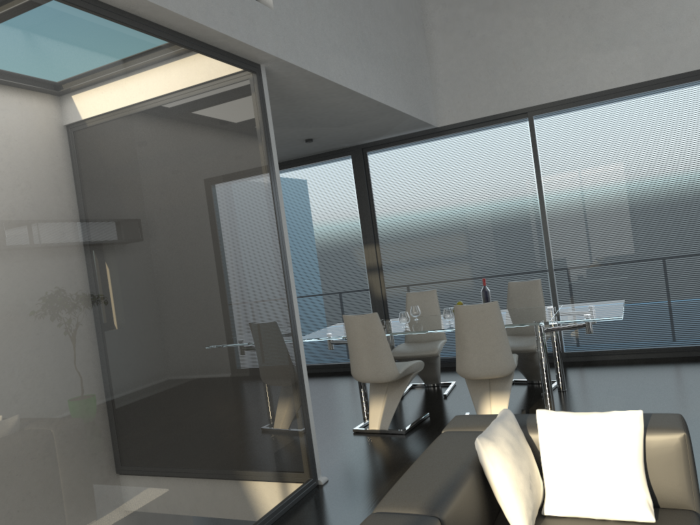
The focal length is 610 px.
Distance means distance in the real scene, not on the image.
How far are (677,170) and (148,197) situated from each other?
509 centimetres

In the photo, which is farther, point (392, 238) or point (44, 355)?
point (392, 238)

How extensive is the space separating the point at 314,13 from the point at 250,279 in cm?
205

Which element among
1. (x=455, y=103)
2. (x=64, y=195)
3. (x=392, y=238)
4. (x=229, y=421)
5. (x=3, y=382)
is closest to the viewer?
(x=3, y=382)

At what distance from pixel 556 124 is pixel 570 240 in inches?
47.5

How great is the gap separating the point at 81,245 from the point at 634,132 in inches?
210

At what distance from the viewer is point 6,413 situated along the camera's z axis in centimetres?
209

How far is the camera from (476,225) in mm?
6695

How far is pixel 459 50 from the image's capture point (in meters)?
6.61

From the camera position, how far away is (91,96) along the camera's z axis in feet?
8.49

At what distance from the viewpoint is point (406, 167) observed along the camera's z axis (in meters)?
6.99

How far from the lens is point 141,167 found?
2804 millimetres

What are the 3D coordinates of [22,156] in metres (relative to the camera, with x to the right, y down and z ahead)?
(-1.22, -0.40, 2.26)

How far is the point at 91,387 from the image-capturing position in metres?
2.42

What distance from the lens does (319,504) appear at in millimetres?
3572

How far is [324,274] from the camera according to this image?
7.52 metres

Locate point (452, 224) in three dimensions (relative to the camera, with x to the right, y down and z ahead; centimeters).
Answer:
(115, -43, 681)

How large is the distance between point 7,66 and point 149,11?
0.84m

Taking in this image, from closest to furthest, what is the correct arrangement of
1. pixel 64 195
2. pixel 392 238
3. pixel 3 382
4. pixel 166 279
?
pixel 3 382, pixel 64 195, pixel 166 279, pixel 392 238

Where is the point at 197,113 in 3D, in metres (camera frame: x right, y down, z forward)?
(-0.81, -0.79, 3.22)

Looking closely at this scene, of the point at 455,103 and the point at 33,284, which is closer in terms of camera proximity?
the point at 33,284

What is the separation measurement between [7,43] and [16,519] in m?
1.71

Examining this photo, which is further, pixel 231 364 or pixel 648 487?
pixel 231 364
